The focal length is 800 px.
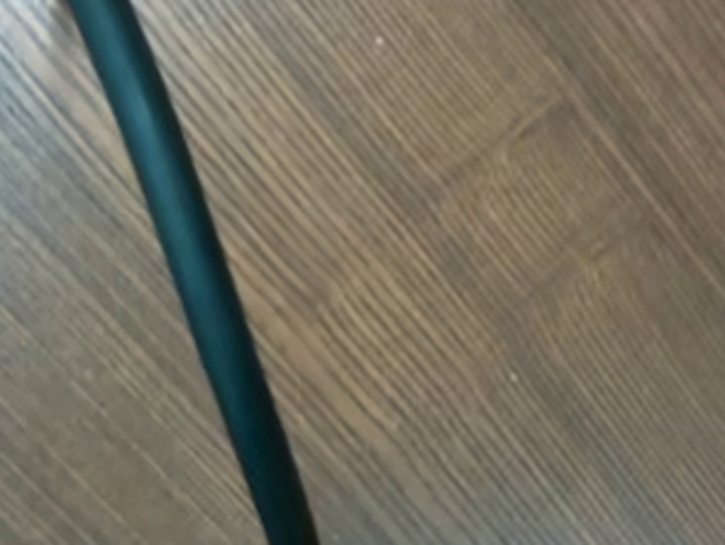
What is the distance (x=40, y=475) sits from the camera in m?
0.18

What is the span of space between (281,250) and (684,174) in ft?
0.34

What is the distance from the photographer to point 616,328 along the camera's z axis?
0.674ft

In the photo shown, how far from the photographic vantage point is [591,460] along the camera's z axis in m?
0.21

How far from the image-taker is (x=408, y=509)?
0.647ft

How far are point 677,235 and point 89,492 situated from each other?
16.0 centimetres

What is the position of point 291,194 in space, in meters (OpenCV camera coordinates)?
(-0.017, -0.018, 0.188)

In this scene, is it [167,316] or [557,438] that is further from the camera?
[557,438]

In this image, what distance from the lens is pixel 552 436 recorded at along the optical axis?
0.20 metres

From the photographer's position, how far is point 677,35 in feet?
0.67

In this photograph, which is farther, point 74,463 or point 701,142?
point 701,142

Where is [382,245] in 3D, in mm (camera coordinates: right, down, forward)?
(5, -6, 193)

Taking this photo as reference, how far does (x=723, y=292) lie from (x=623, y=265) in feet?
0.10

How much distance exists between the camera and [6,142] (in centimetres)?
17.5

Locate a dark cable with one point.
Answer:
[196,292]

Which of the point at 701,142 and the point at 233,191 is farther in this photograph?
the point at 701,142

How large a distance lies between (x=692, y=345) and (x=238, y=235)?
4.79 inches

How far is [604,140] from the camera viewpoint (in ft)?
0.66
